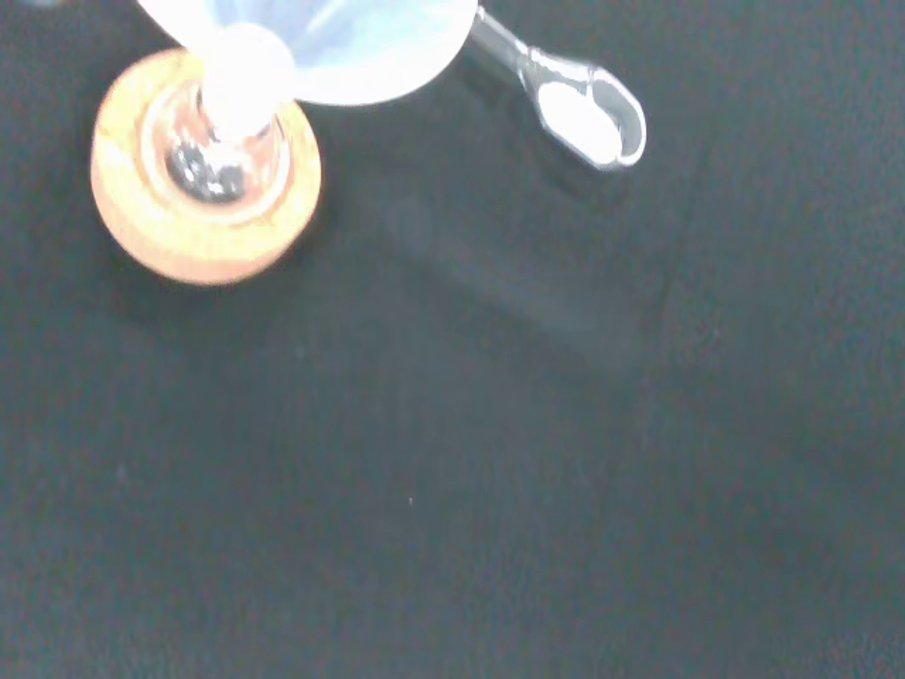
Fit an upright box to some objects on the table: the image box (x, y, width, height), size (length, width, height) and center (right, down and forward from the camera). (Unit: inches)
- round wooden base: [90, 48, 231, 238], [3.1, 2.9, 1.2], [-3.6, -2.3, 12.7] in
- clear plastic spoon: [471, 6, 175, 165], [3.9, 1.3, 0.8], [2.0, -4.6, 16.1] in

